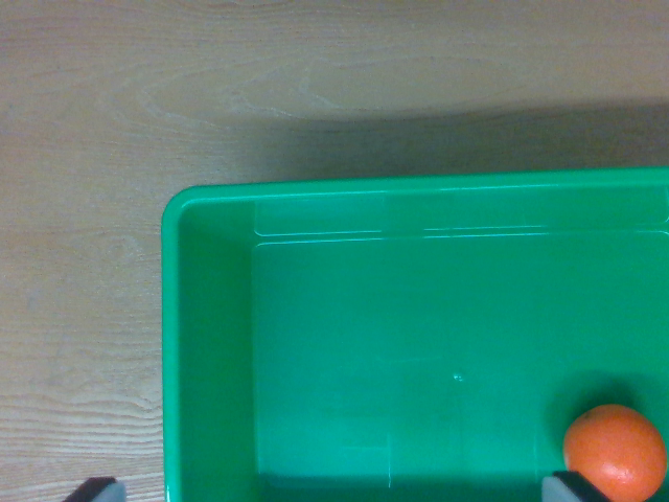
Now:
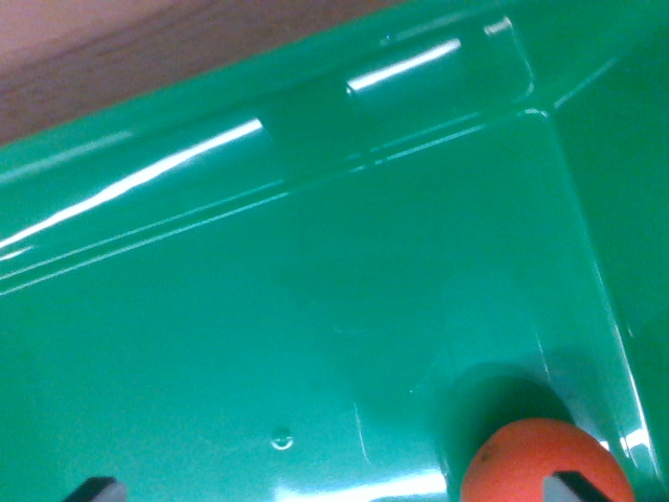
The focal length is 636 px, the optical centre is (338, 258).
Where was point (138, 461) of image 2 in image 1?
[370, 361]
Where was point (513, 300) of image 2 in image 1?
[622, 337]
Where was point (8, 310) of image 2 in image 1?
[327, 252]
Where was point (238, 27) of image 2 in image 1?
[509, 136]
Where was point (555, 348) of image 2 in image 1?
[638, 373]
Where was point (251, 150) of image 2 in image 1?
[519, 207]
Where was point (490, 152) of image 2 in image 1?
[633, 247]
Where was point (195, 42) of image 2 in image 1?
[482, 137]
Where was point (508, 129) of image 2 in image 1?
[648, 237]
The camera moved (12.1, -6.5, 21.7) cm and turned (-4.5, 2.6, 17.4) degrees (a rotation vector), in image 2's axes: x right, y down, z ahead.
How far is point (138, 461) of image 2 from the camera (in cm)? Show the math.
In image 1: (370, 361)
Lens distortion: small
Corrected for the turn = (370, 361) rotated by (4.5, -2.6, -17.4) degrees = (363, 301)
Disparity in x = 363 - 138 = 225 px
Pixels from centre = 363 - 338 = 25 px
Depth = (focal length * move right - pixels from centre * move ahead) / disparity = (636 * 12.1 - 25 * 21.7) / 225 = (7695.6 - 542.5) / 225 = 7153.1 / 225 = 31.8 cm
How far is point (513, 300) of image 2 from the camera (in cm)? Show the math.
In image 1: (622, 337)
Lens distortion: small
Corrected for the turn = (622, 337) rotated by (4.5, -2.6, -17.4) degrees = (591, 204)
Disparity in y = 204 - 300 = -96 px
Pixels from centre = 204 - 258 = -54 px
Depth = (focal length * move down - pixels from centre * move ahead) / disparity = (636 * (-6.5) - (-54) * 21.7) / (-96) = (-4134 - (-1171.8)) / (-96) = -2962.2 / (-96) = 30.9 cm
